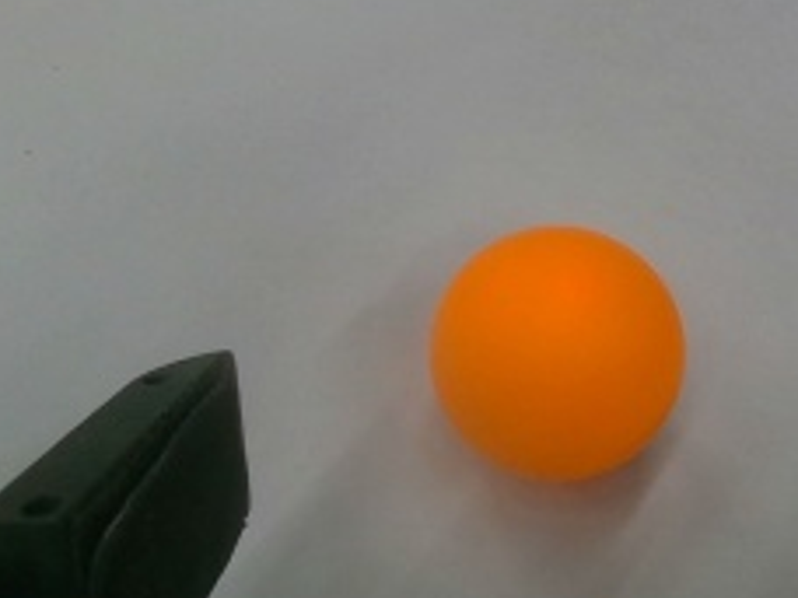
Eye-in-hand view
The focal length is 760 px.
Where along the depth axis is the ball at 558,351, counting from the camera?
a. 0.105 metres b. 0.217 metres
a

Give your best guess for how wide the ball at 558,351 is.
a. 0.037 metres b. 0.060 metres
a

